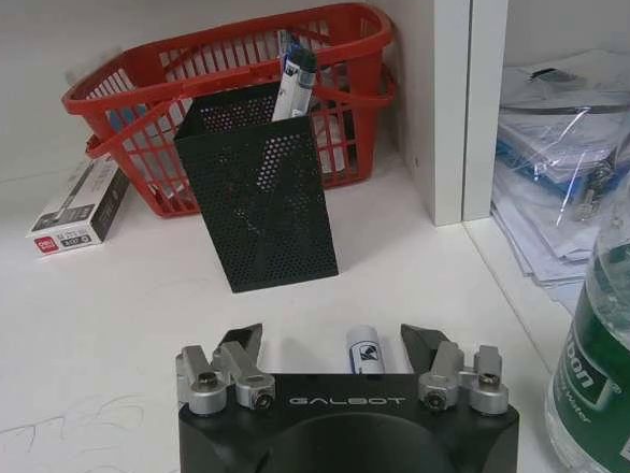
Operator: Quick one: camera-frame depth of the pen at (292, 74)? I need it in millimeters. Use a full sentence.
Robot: In camera coordinates, the pen at (292, 74) has a depth of 206 mm.
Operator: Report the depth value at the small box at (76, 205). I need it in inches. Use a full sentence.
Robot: In this image, the depth of the small box at (76, 205) is roughly 14.7 in.
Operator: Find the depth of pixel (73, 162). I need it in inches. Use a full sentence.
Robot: Looking through the camera, pixel (73, 162) is about 19.8 in away.
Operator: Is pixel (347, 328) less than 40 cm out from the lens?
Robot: Yes.
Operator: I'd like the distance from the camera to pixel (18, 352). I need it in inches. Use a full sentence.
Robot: The distance between the lens and pixel (18, 352) is 10.6 in.
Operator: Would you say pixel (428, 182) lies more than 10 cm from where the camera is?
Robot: Yes.
